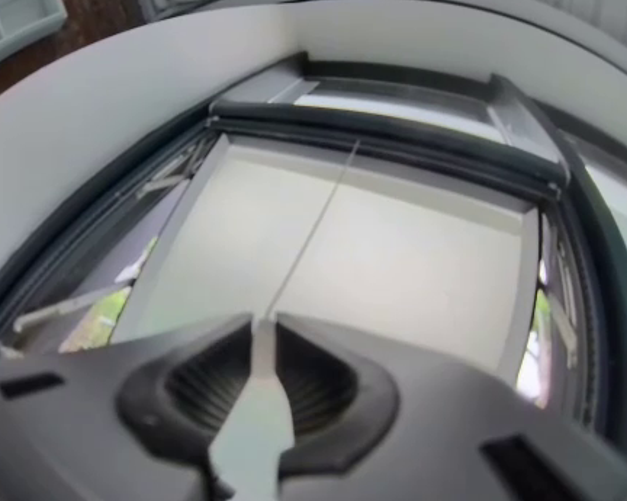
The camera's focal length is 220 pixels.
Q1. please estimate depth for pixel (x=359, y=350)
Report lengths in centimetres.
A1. 8.4

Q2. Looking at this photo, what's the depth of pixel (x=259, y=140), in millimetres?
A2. 509

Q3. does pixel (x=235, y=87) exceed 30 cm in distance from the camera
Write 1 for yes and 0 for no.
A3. 1

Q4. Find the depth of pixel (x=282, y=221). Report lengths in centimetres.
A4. 48.3

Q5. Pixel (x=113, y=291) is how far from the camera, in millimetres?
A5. 392

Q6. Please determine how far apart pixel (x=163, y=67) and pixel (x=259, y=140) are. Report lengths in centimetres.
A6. 31.5

